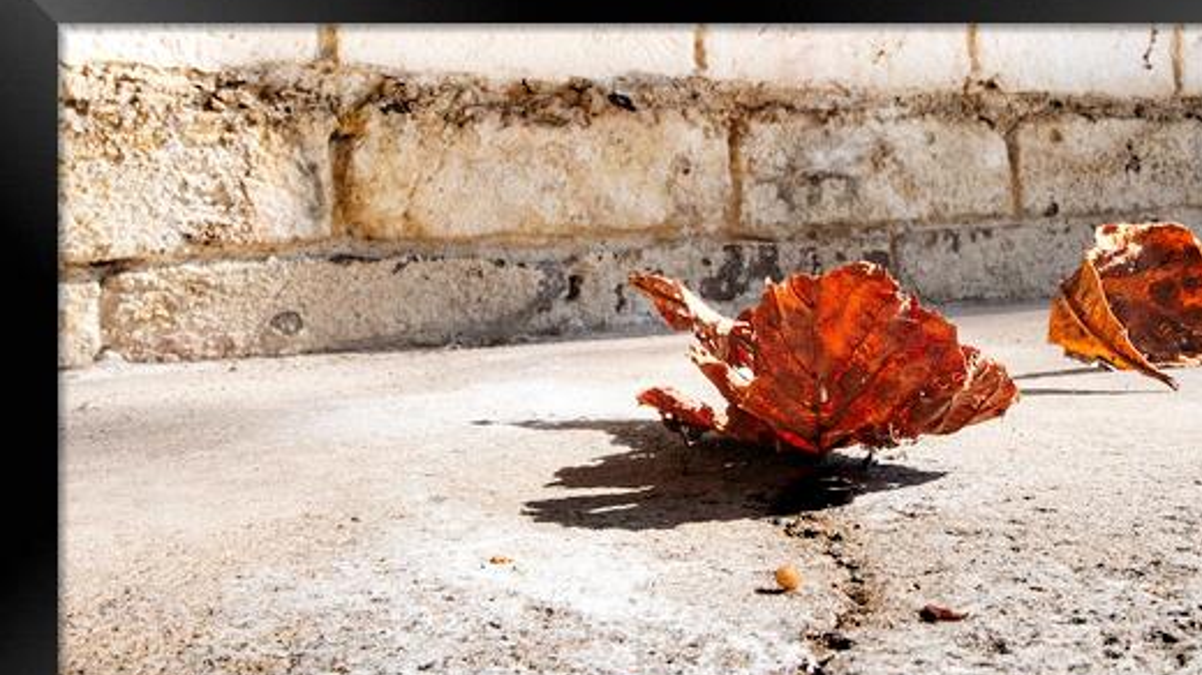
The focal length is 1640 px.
Question: How far is the small leaf fragment seen at 1149,303 from me, looking through this camera, in millimeters? No need to be exact.
Answer: 589 mm from the camera.

Question: Find the depth of the dry curled leaf seen at 826,366. (Unit: millimeters) No need to be exact.
Answer: I'd estimate 391 mm.

Question: So how long's the dry curled leaf seen at 826,366, in millimeters? No need to be exact.
Answer: I make the dry curled leaf seen at 826,366 about 94 mm.

Question: The dry curled leaf seen at 826,366 and the small leaf fragment seen at 1149,303: distance, in millimeters? No need to be exact.
Answer: Approximately 236 mm.

